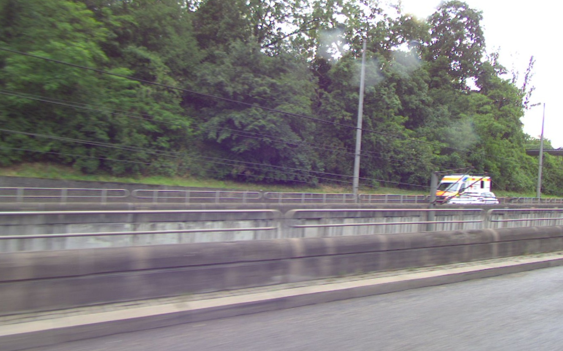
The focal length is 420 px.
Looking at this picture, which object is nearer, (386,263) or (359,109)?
(386,263)

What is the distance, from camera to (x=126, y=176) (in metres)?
21.7

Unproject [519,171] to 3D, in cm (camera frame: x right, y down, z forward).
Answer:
(3104, -42, 5529)

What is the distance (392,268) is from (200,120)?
24.1m

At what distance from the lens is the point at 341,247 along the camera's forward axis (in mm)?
6554

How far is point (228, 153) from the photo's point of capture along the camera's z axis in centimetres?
2697

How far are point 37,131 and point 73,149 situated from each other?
1.83m

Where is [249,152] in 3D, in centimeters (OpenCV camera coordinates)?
(-214, -143, 2760)

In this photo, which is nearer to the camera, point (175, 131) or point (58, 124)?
point (58, 124)

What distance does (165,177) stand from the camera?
78.7 ft

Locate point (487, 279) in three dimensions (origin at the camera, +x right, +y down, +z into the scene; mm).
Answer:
(3584, 1738, 7297)

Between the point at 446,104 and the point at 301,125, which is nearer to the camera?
the point at 301,125

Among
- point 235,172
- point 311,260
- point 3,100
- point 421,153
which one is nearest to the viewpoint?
point 311,260

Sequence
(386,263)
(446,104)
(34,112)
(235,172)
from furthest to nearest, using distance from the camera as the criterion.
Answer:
1. (446,104)
2. (235,172)
3. (34,112)
4. (386,263)

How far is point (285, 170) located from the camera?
28.7m

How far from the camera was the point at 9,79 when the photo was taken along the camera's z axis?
22776 millimetres

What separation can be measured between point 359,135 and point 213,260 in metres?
28.4

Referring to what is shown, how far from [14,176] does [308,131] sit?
2300 centimetres

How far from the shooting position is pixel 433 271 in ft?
23.1

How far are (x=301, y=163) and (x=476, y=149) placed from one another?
2334 centimetres

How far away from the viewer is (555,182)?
59.2 meters

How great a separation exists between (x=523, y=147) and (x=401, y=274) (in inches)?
2677

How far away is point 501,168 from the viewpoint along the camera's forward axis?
48.2 metres
